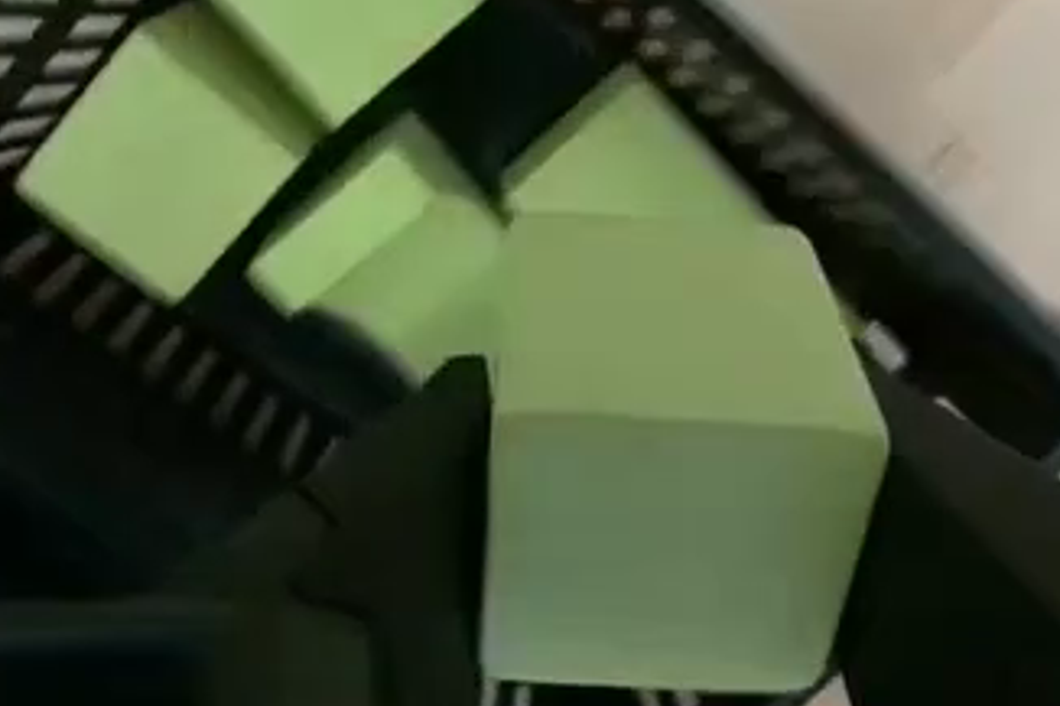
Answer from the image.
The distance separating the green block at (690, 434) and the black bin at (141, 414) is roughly 115 mm.
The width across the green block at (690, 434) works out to 30 mm.
